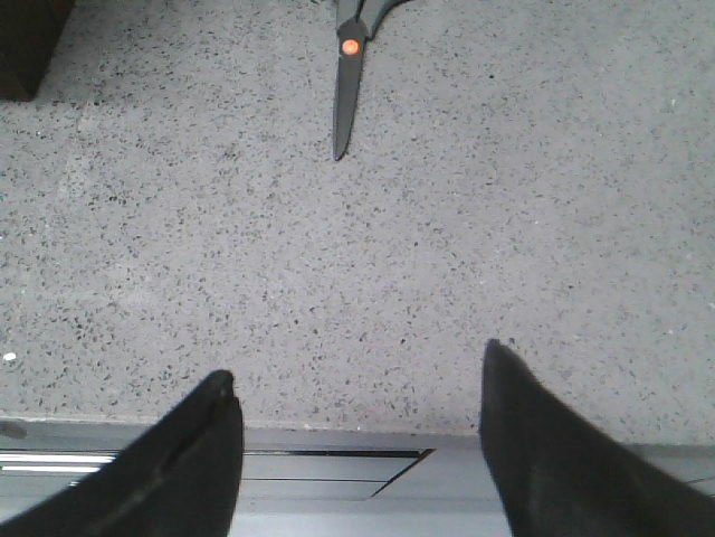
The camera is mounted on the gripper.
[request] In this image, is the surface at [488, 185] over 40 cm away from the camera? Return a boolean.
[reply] False
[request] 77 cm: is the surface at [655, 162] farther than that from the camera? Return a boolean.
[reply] False
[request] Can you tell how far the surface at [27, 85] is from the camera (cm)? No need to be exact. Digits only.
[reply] 30
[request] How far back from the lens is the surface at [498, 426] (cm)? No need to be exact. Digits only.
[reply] 11
